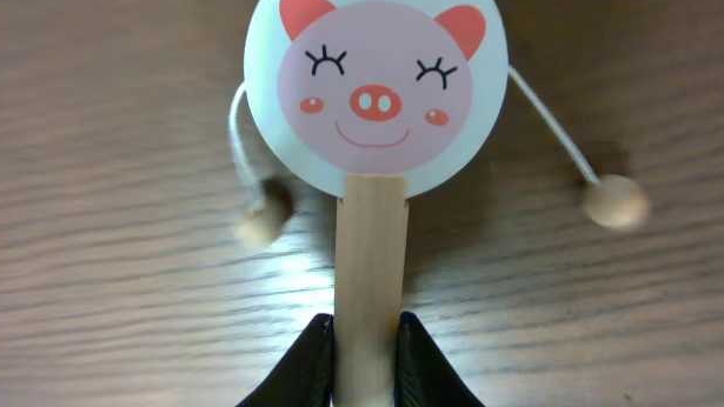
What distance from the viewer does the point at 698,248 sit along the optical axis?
9.2 centimetres

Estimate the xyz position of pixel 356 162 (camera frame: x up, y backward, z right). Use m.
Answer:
(0.009, -0.084, -0.001)

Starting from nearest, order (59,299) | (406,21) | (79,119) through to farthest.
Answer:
(406,21) → (79,119) → (59,299)

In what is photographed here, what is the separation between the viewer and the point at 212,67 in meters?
0.091

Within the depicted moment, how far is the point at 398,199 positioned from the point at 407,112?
1.9cm

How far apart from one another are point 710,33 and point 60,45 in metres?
0.147

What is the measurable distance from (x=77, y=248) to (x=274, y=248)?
0.061 m

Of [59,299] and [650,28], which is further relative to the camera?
[59,299]

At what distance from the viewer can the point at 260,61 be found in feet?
0.261

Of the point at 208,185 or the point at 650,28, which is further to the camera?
the point at 208,185

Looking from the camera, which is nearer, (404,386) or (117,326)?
(404,386)

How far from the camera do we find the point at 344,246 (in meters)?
0.086

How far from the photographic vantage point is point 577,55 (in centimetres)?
8.2

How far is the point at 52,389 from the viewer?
0.133 m

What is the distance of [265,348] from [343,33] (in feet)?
0.303

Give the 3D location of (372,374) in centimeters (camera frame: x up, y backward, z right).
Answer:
(-3.8, -8.4, 0.2)

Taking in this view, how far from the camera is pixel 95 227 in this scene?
4.32 inches

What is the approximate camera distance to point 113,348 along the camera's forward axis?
0.406 ft

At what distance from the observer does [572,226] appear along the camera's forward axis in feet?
0.309

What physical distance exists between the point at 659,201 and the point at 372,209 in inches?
2.71

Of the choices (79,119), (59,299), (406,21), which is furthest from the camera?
(59,299)

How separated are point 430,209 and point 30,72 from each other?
10.8 cm

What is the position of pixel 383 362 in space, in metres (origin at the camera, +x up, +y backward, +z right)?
(-0.035, -0.084, 0.005)
